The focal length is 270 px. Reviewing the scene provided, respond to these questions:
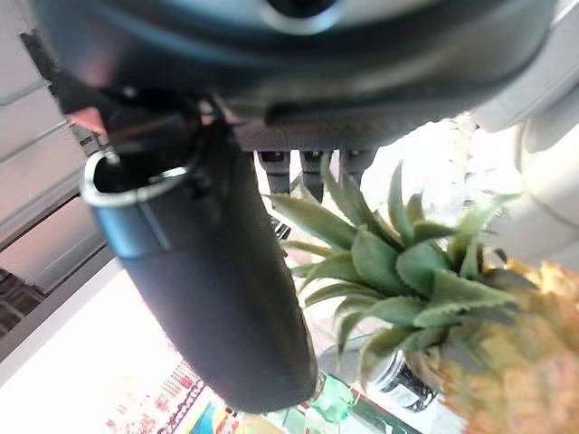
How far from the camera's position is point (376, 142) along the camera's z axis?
0.07 meters

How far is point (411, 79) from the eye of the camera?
0.152 ft

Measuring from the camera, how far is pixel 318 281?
146mm

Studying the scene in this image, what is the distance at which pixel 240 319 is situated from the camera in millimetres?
75

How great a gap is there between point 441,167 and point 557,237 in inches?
7.46

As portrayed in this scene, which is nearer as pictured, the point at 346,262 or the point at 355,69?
the point at 355,69

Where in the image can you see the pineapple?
(406, 280)

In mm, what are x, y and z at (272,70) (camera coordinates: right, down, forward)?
(-2, -26, 46)

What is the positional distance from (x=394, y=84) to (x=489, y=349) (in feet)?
0.52

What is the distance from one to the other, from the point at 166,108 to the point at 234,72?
0.58 inches

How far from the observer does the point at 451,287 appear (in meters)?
0.13

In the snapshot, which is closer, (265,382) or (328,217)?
(265,382)

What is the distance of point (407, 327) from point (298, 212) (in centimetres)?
8.7

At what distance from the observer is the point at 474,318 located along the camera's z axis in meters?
0.15

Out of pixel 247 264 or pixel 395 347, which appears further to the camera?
pixel 395 347

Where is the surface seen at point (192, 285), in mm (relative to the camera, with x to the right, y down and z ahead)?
(-22, 14, 64)

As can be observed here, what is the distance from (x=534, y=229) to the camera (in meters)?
0.38

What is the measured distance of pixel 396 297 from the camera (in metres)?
0.14
